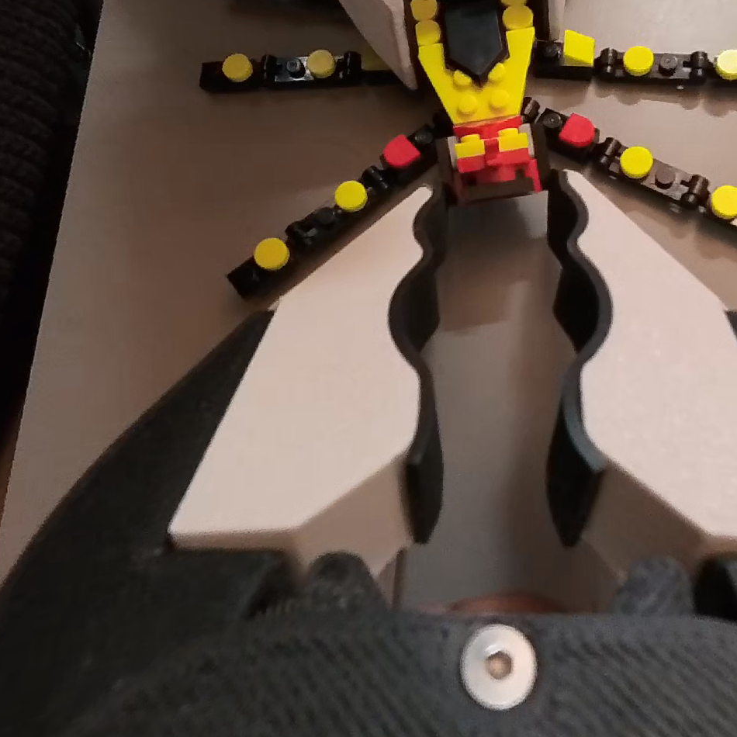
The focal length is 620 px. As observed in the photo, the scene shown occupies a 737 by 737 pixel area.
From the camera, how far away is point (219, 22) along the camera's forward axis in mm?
188

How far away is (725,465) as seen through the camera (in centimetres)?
6.7

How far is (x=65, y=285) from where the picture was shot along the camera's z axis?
18.8 cm

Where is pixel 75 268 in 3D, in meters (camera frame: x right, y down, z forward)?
(-0.076, -0.031, 0.188)

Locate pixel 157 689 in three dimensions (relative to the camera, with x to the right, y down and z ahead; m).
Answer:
(-0.015, 0.023, 0.060)

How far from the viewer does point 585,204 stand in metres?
0.107

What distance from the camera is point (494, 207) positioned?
6.20 inches

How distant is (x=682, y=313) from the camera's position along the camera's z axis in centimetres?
8.5

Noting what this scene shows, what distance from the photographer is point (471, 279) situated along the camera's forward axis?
0.157 metres

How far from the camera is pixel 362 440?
0.256 ft

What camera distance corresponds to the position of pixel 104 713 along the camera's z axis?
5.9cm

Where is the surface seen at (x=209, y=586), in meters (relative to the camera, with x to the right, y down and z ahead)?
(-0.013, 0.019, 0.069)
